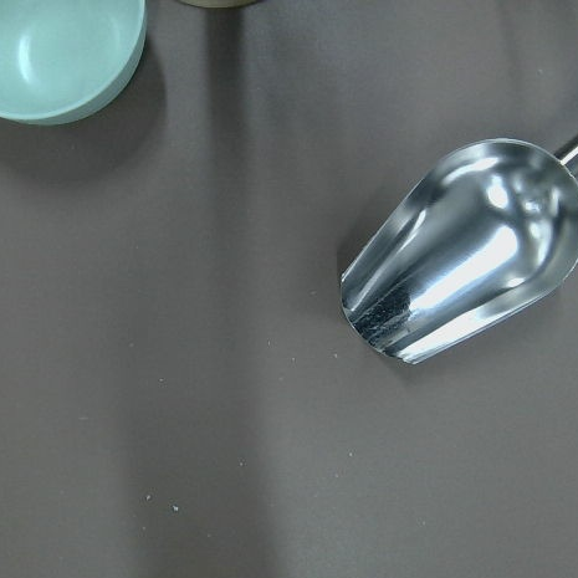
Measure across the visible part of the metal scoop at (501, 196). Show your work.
Physical size: about 9.7 cm
Edges: (474, 144), (550, 292)
Size in pixels = sqrt((550 - 474)^2 + (292 - 144)^2) = 166 px
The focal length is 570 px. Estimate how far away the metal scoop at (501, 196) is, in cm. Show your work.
Depth = focal length * physical size / size in pixels = 570 * 9.7 / 166 = 33.3 cm
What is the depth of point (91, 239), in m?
0.39
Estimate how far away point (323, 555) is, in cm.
36.5
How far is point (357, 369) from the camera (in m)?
0.37
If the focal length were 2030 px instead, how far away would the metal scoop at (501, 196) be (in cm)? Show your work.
Depth = focal length * physical size / size in pixels = 2030 * 9.7 / 166 = 118.6 cm
